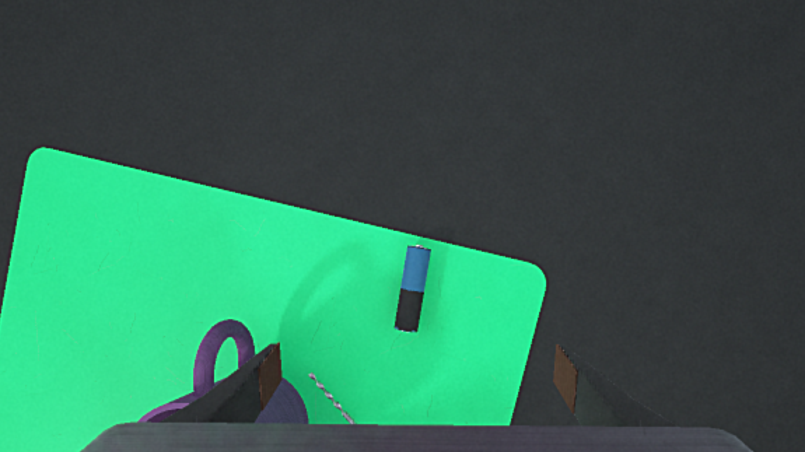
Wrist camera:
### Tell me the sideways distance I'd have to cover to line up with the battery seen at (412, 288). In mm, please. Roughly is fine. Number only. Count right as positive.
-3

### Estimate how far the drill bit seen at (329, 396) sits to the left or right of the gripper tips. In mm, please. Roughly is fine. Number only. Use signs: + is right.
-55

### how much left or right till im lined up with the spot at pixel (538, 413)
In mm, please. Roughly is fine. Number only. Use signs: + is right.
+72

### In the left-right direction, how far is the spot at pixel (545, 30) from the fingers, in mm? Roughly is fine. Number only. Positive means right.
+73

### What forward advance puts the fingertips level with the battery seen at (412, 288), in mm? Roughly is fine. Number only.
126

